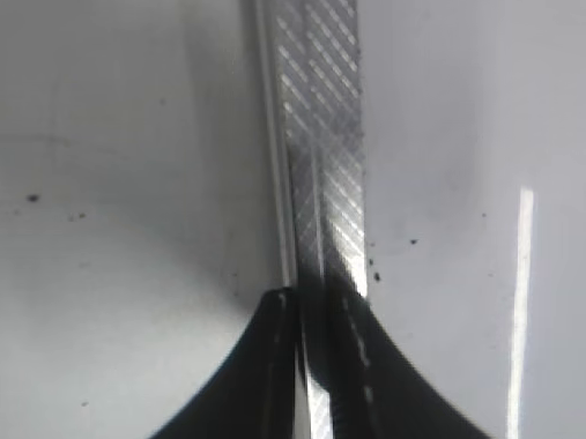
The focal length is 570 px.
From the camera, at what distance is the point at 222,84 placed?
0.331ft

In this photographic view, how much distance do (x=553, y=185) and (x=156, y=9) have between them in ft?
0.298

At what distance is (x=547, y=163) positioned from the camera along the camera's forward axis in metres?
0.126

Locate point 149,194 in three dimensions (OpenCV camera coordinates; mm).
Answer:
(-27, -5, 109)

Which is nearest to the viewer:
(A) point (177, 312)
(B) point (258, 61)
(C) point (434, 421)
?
(C) point (434, 421)

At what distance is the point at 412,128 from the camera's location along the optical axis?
115 mm

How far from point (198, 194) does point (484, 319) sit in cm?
7.4

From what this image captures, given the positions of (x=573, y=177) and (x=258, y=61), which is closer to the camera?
(x=258, y=61)

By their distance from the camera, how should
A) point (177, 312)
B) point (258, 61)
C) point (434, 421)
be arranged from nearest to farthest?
point (434, 421), point (258, 61), point (177, 312)

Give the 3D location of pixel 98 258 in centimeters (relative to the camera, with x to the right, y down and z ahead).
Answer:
(-3.8, 0.8, 11.3)

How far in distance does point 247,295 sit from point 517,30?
7.7cm

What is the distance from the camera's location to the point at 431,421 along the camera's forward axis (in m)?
0.075

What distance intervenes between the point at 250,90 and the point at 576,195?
78mm

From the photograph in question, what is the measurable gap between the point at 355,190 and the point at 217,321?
0.139 feet

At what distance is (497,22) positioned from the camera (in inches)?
4.37

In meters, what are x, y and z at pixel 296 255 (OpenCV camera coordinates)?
(0.001, 0.007, 0.110)

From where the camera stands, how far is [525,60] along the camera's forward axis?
11.6 cm

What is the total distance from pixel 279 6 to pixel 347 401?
0.066 metres

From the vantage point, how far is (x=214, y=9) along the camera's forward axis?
0.096 m

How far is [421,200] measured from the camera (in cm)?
12.0

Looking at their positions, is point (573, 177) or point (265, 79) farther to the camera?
point (573, 177)

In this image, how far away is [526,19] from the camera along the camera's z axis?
4.42 inches

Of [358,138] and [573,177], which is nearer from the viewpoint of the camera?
[358,138]
